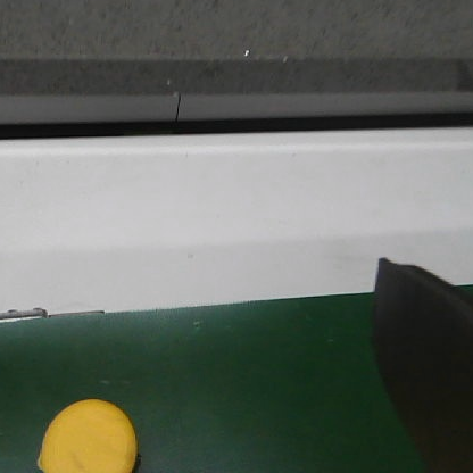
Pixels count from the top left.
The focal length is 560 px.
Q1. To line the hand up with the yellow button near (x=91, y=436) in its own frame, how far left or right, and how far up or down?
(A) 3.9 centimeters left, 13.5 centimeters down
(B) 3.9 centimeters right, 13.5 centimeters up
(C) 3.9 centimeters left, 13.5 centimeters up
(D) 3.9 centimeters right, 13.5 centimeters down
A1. A

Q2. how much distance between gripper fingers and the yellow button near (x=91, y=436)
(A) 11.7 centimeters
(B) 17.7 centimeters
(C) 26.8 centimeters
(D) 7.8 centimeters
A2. B

